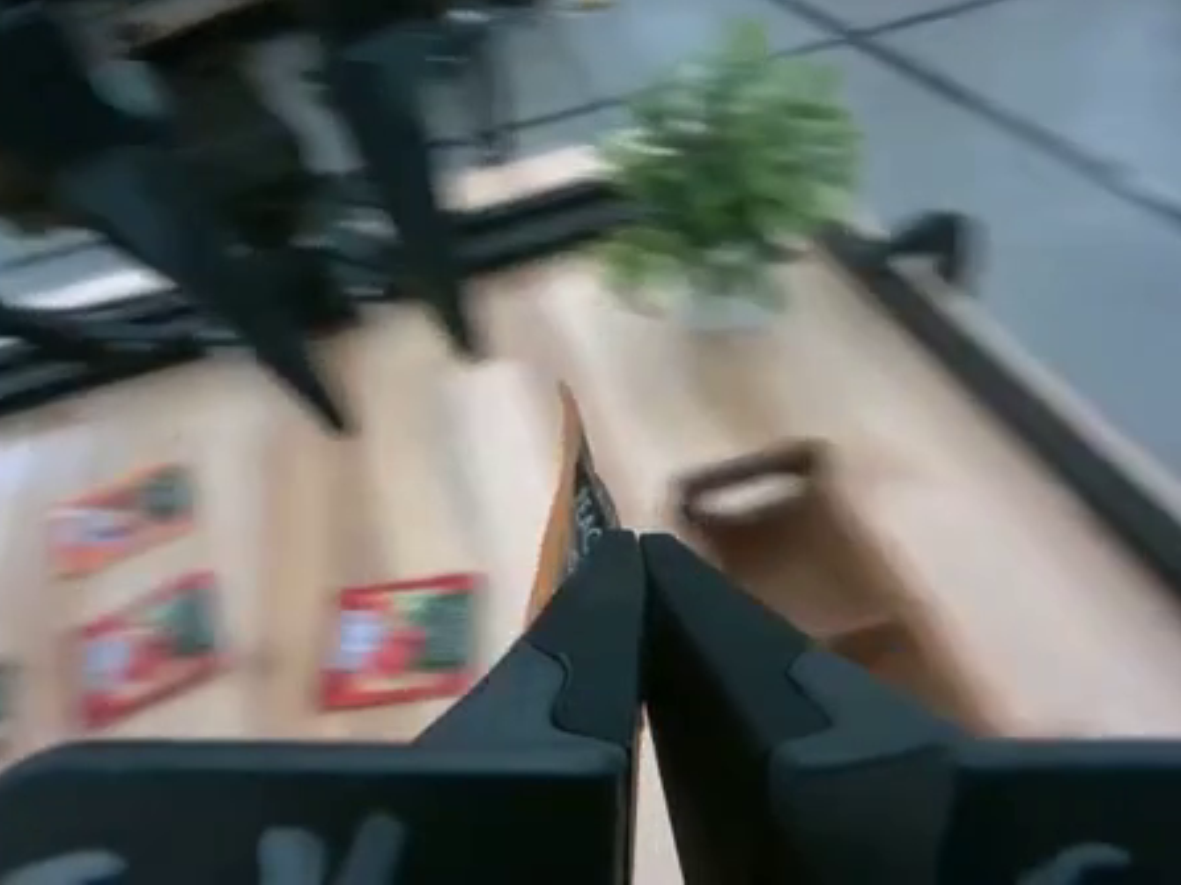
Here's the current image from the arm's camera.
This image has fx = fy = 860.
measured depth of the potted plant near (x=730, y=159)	0.450 metres
